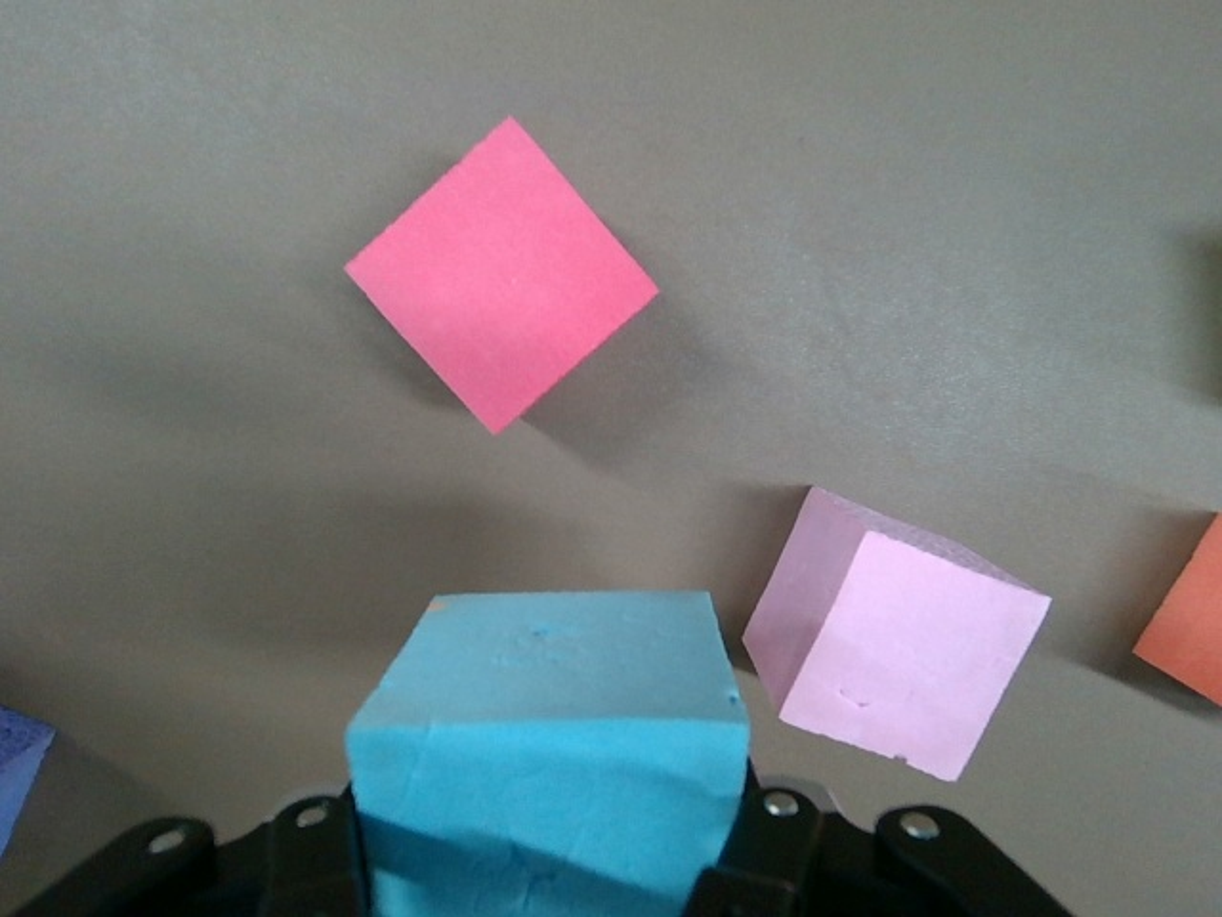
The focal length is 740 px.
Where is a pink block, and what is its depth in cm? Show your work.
Location: (888, 639)
Edges: (768, 585), (1002, 693)
Apparent size = √((1002 - 768)² + (693 - 585)²) = 258 px
Physical size ≈ 7.8 cm
Depth = focal length × physical size / apparent size = 740 × 7.8 / 258 = 22.4 cm
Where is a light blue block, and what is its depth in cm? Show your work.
Location: (548, 744)
Edges: (348, 754), (747, 754)
Apparent size = 747 - 348 = 399 px
Physical size ≈ 6.1 cm
Depth = focal length × physical size / apparent size = 740 × 6.1 / 399 = 11.3 cm
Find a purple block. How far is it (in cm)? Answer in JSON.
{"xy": [41, 734], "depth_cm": 26.9}
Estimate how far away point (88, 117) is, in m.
0.238
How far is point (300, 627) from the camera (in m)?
0.269
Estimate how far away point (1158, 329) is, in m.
0.258
